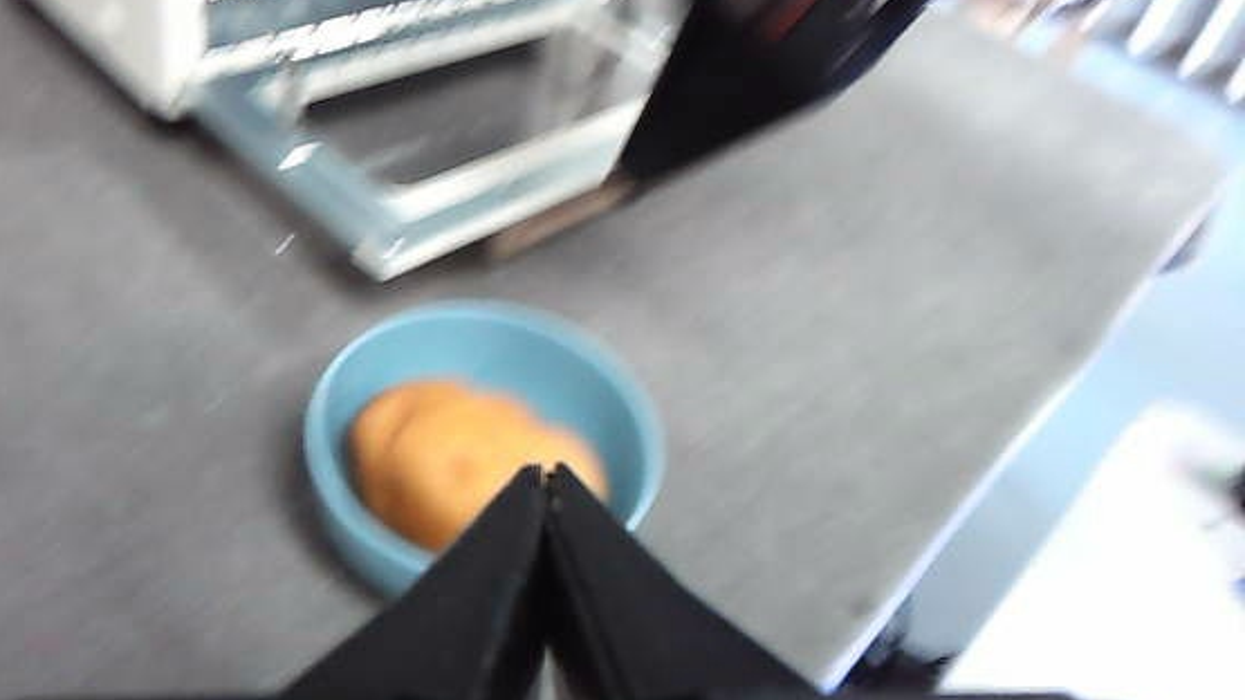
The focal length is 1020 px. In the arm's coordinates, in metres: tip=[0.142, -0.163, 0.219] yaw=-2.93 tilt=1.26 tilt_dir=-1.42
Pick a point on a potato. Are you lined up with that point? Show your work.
Potato: at (465, 461)
Going straight down, the gripper lands: below the picture
Gap right in the picture ≈ 0.002 m
Gap up in the picture ≈ 0.148 m
Picture right, in the arm's axes = (cos(yaw), sin(yaw)) = (cos(-2.93), sin(-2.93)) = (-0.978, -0.210)
Picture up, in the arm's axes = (-sin(yaw), cos(yaw)) = (0.210, -0.978)
Move = gap right × picture right + gap up × picture up = 0.002 × (-0.978, -0.210) + 0.148 × (0.210, -0.978) = (0.029, -0.145) m
New position = tip + move = (0.142, -0.163) + (0.029, -0.145) = (0.171, -0.308) m
Distance to move = √(0.029² + (-0.145)²) = 0.148 m
Lined up (within 0.02 m)? 0.148 ≥ 0.02, so no
